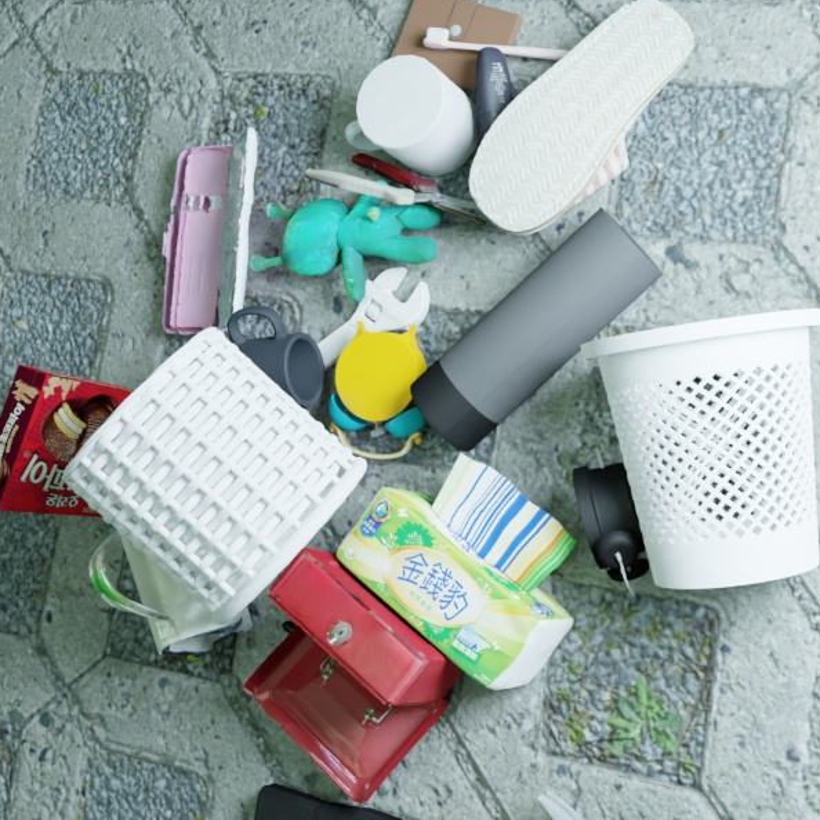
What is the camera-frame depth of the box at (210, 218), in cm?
129.3
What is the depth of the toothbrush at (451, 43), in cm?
123.1
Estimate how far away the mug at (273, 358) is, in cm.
121.2
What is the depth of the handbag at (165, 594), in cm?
117.5
